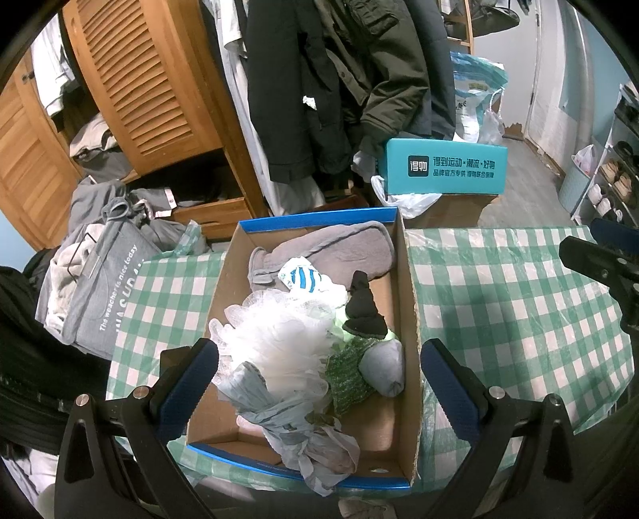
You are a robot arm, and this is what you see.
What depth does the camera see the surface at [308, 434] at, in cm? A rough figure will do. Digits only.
17
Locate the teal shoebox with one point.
[443, 168]
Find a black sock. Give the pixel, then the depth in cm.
[364, 311], 30cm
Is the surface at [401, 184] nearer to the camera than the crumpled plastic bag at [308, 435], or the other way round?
crumpled plastic bag at [308, 435]
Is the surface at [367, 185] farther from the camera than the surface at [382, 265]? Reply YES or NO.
YES.
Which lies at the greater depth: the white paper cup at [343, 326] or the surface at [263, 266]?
Not in the image.
